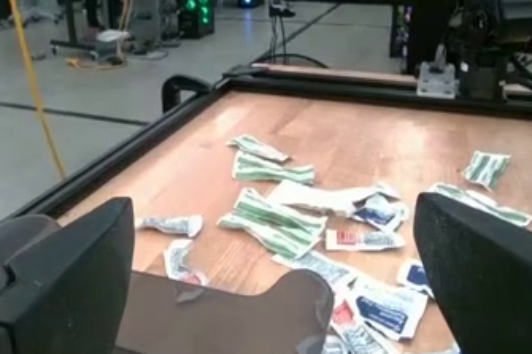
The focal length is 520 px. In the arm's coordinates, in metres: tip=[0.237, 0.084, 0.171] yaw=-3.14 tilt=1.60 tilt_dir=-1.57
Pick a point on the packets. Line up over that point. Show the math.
Packets: at (361, 240)
Where the gripper would land: below the picture
Offset right in the picture ~ 0.095 m
Offset up in the picture ~ 0.266 m
Picture right, in the arm's axes = (cos(yaw), sin(yaw)) = (cos(-3.14), sin(-3.14)) = (-1.000, -0.002)
Picture up, in the arm's axes = (-sin(yaw), cos(yaw)) = (0.002, -1.000)
Move = offset right * picture right + offset up * picture up = 0.095 * (-1.000, -0.002) + 0.266 * (0.002, -1.000) = (-0.094, -0.266) m
New position = tip + move = (0.237, 0.084) + (-0.094, -0.266) = (0.143, -0.182) m
Distance to move = sqrt((-0.094)**2 + (-0.266)**2) = 0.282 m
Lined up before moving (within 0.02 m)? 0.282 >= 0.02, so no
